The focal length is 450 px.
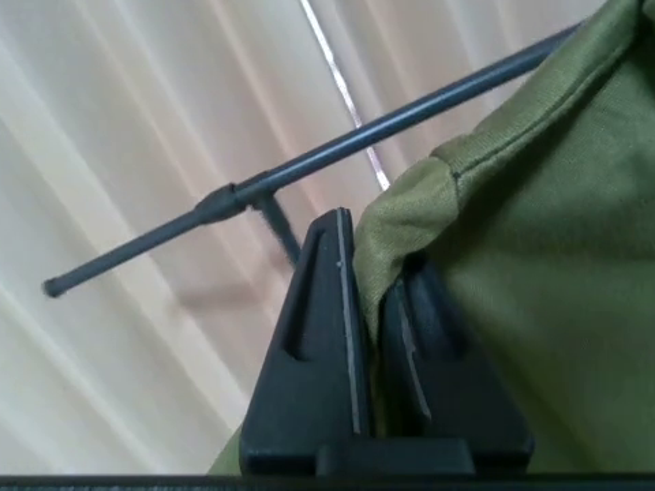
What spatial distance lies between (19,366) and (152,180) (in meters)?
0.41

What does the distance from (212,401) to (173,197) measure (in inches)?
14.73

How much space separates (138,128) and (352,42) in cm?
29.7

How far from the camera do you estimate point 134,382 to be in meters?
0.75

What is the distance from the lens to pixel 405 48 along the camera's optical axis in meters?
0.56

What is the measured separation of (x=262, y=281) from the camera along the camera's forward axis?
0.68 m

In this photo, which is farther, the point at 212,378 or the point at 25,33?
the point at 212,378

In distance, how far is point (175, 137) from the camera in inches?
23.04

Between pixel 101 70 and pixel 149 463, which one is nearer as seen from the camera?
pixel 101 70

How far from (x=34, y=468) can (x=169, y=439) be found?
0.26m

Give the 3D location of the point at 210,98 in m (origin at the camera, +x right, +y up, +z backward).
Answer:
(-0.150, 0.190, -0.572)

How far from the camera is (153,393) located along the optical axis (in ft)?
2.49

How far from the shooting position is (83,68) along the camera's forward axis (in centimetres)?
54.8

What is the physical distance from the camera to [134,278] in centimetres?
66.8

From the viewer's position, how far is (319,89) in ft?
1.88

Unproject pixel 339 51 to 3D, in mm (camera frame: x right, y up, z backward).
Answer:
(15, 246, -559)

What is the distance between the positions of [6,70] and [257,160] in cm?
32.5

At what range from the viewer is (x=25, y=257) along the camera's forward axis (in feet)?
2.12

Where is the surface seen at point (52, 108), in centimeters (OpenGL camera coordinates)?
(-35.2, 17.6, -56.5)

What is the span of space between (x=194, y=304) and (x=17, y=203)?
28.2 cm

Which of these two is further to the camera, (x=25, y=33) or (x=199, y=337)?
(x=199, y=337)
